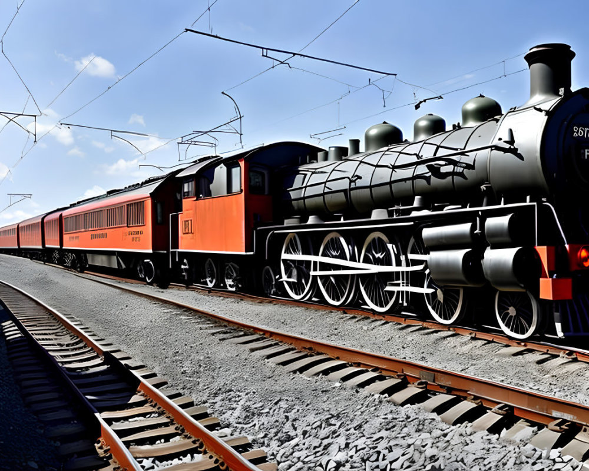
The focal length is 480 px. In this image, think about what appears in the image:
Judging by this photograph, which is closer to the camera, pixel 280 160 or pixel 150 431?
pixel 150 431

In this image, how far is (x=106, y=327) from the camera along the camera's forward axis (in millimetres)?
7816

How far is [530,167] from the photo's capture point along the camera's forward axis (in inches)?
226

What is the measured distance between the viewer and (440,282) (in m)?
6.50

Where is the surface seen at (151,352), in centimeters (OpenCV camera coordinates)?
(-181, 149, 604)

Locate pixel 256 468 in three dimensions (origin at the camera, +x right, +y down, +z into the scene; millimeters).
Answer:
(-230, 1408, 2875)

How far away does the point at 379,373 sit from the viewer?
465cm

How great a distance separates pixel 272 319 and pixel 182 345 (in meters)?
1.93

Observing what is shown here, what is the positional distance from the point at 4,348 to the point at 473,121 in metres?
7.54

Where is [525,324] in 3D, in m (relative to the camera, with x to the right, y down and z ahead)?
(2.87, 1.11, 5.93)

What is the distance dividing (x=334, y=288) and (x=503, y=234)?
3.92 m

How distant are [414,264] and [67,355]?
5097 millimetres

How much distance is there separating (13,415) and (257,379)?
2200mm

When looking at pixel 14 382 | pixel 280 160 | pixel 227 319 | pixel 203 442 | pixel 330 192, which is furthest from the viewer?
pixel 280 160

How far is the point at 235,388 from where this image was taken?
461 centimetres

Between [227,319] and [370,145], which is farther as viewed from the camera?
[370,145]

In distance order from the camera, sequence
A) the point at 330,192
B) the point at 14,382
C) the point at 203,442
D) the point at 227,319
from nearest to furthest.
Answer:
the point at 203,442 → the point at 14,382 → the point at 227,319 → the point at 330,192

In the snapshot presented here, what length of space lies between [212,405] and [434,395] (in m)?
1.93

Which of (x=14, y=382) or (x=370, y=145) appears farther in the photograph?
(x=370, y=145)

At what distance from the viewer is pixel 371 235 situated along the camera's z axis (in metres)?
7.98

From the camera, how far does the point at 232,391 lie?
14.9ft

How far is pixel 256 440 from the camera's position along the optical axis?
11.4 ft

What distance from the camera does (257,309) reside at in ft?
29.1
